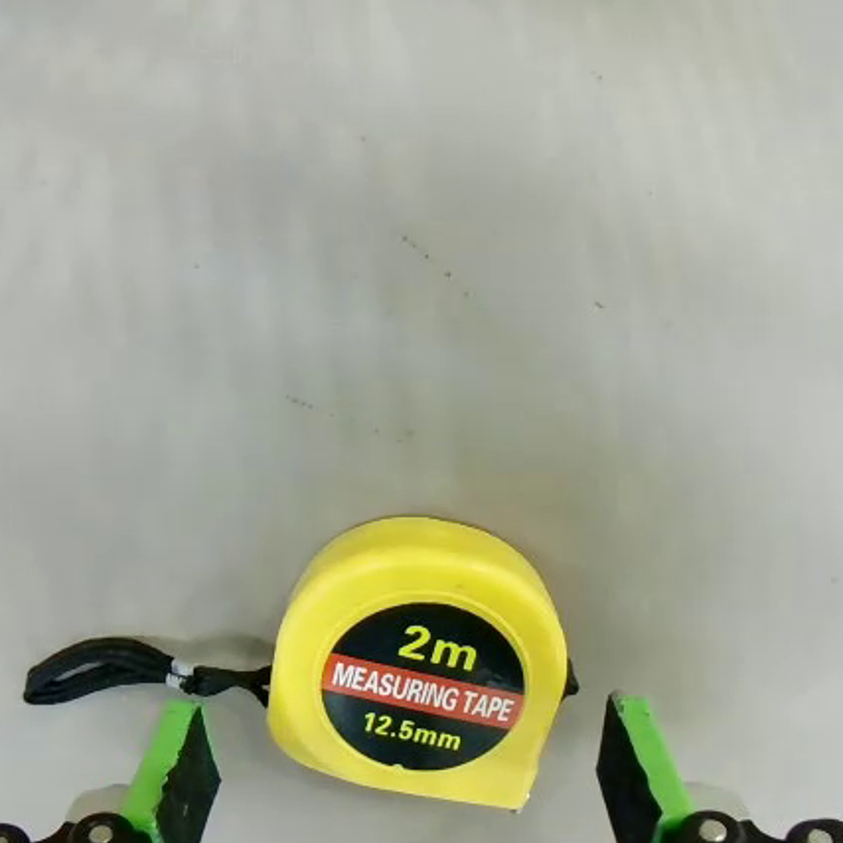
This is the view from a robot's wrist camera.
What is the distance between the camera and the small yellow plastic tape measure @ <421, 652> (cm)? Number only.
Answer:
13.2
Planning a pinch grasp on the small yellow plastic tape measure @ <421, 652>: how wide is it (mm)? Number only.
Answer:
56
